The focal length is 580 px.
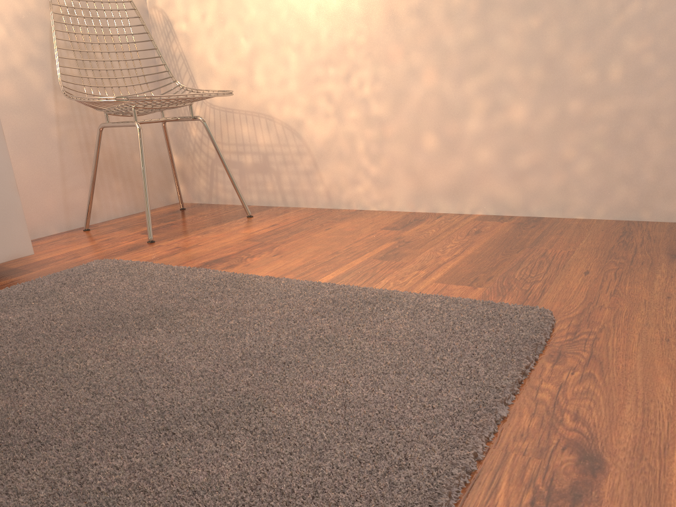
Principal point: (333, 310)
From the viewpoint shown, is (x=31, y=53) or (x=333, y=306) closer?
(x=333, y=306)

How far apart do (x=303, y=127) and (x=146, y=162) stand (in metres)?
0.76

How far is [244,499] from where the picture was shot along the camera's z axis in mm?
632

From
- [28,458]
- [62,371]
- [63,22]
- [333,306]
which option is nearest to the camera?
[28,458]

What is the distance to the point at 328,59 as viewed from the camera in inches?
84.3

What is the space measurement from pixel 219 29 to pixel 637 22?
152cm

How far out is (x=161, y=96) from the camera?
1.87 meters

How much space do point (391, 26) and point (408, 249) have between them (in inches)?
33.9

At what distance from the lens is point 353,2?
2023mm

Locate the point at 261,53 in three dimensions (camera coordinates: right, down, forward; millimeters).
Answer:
(-280, -1002, 2271)

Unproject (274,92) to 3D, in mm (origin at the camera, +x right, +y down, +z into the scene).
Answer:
(-234, -861, 2302)

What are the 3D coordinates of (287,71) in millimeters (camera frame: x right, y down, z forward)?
(-177, -917, 2241)

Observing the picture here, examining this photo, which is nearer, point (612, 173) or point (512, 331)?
point (512, 331)

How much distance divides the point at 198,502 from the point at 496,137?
1660 mm

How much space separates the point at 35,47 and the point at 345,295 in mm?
1642

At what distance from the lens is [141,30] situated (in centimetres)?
247

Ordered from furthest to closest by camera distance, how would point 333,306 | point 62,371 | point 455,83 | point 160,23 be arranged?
point 160,23 > point 455,83 > point 333,306 > point 62,371

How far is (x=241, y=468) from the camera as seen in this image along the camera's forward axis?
0.68 m

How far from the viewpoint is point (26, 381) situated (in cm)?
95

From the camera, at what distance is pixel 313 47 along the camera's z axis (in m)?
2.15

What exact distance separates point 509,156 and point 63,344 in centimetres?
149

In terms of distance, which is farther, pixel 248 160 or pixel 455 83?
pixel 248 160

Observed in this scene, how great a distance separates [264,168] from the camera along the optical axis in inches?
96.3
